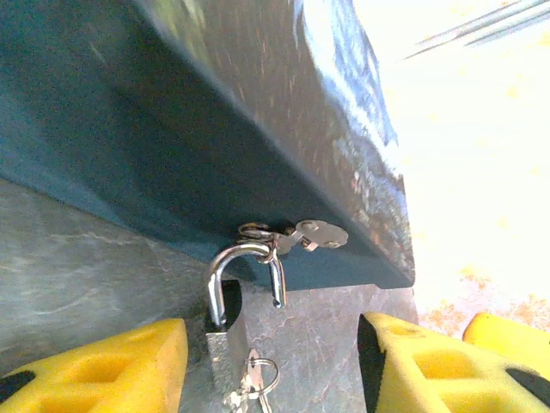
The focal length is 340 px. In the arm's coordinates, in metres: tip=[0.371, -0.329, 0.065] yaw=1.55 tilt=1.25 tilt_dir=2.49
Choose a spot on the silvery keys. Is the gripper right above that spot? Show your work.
Silvery keys: pixel (253, 387)
Where the gripper would land: (149, 338)
Offset right in the image ≈ 0.060 m
Offset up in the image ≈ -0.019 m
Image right, in the arm's axes = (cos(yaw), sin(yaw)) = (cos(1.55), sin(1.55)) = (0.021, 1.000)
Image up, in the arm's axes = (-sin(yaw), cos(yaw)) = (-1.000, 0.021)
Move = offset right × image right + offset up × image up = 0.060 × (0.021, 1.000) + (-0.019) × (-1.000, 0.021) = (0.020, 0.060) m
New position = tip + move = (0.371, -0.329) + (0.020, 0.060) = (0.391, -0.269) m
Length of the move = √(0.020² + 0.060²) = 0.063 m
Lined up (within 0.02 m)? 0.063 ≥ 0.02, so no
